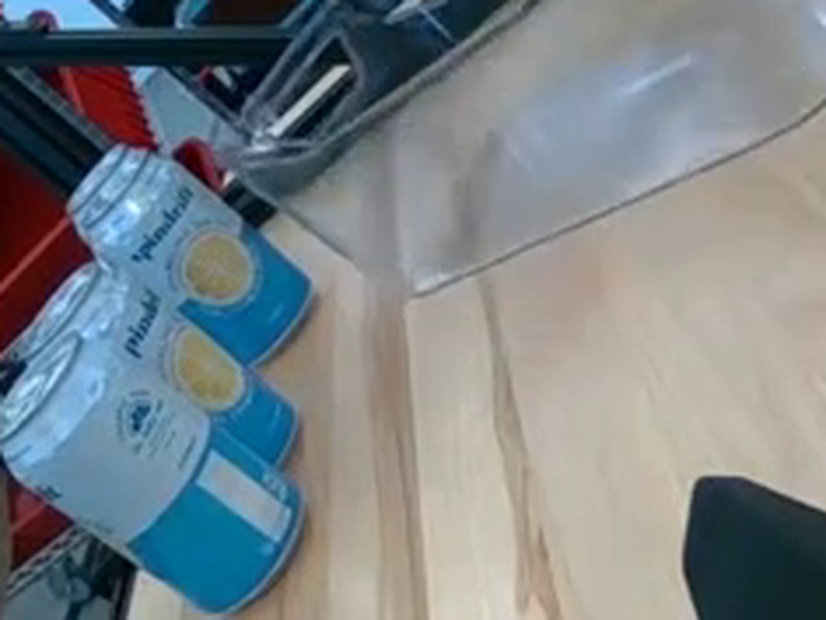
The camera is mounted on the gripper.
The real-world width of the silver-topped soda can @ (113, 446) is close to 0.062 m.
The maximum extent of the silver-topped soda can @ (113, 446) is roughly 0.126 m.
